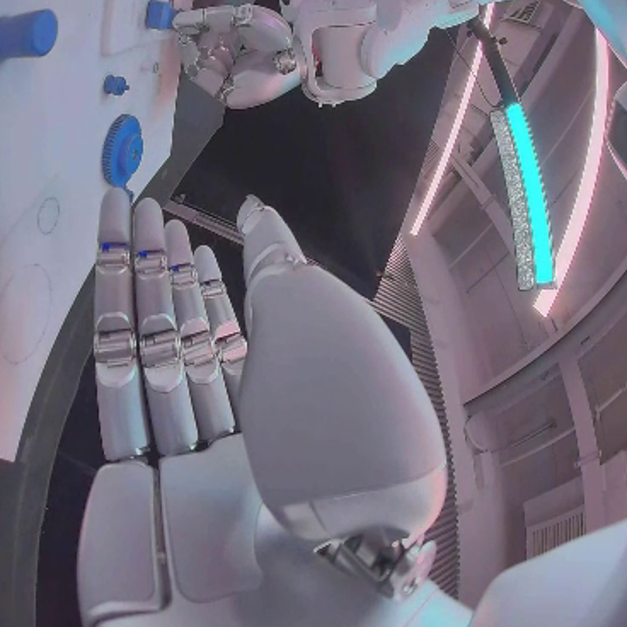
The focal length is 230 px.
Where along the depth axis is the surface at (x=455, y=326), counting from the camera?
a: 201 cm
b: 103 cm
a
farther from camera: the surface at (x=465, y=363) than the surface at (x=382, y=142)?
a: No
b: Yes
b
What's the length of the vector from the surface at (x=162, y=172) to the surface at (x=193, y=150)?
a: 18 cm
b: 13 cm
a
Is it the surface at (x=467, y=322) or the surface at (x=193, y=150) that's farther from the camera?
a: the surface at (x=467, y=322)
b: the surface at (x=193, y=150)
a
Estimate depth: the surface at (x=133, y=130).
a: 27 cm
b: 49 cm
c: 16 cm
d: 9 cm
c
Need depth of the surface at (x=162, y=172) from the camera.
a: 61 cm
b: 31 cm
b
